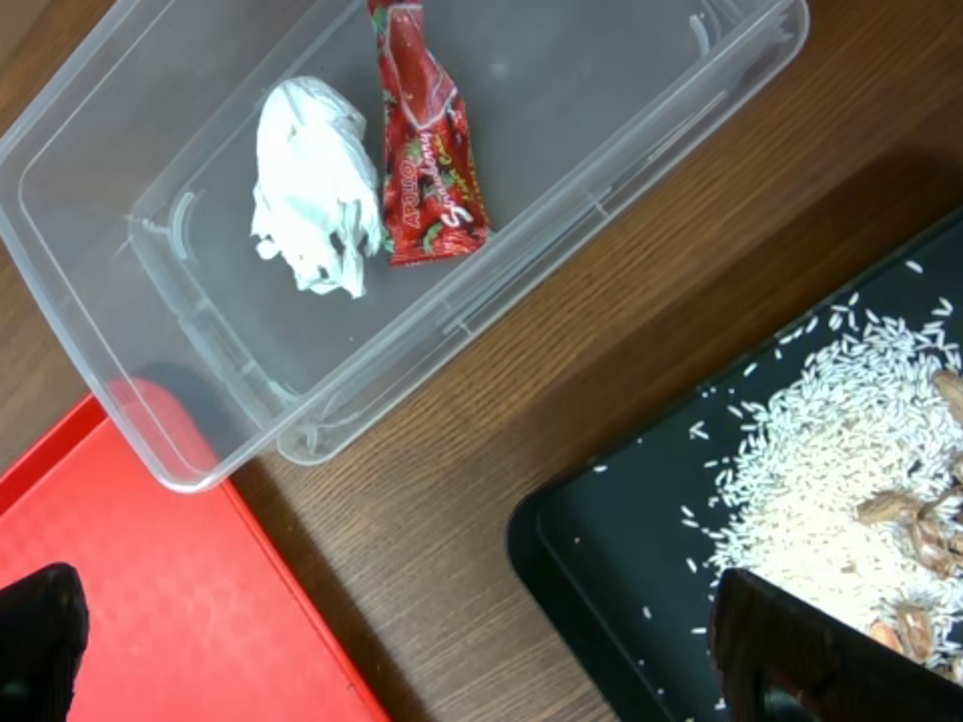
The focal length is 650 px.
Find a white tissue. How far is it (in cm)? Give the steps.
Position in the image: (315, 187)
Edges: (314, 291), (325, 83)
Span in pixels = √((325 − 314)² + (291 − 83)²) = 208 px
True span ≈ 10.1 cm
Depth = focal length × true span / span in pixels = 650 × 10.1 / 208 = 31.6 cm
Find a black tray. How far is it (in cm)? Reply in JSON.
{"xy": [600, 542], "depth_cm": 30.5}
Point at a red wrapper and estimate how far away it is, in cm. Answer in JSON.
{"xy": [436, 217], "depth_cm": 31.1}
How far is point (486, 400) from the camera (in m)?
0.32
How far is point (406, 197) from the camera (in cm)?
31.4
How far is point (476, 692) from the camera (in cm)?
32.4
